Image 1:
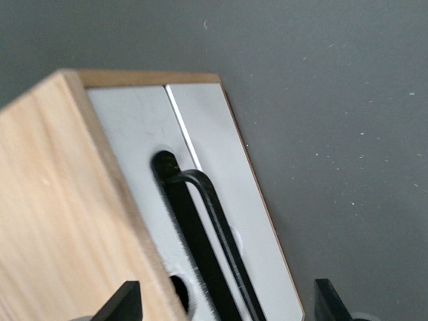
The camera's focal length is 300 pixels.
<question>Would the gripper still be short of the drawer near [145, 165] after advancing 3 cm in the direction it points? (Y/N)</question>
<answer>Y</answer>
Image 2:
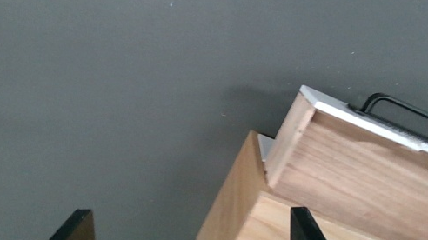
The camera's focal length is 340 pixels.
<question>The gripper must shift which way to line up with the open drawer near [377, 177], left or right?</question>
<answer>right</answer>
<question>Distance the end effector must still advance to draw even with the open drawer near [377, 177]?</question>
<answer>31.1 cm</answer>
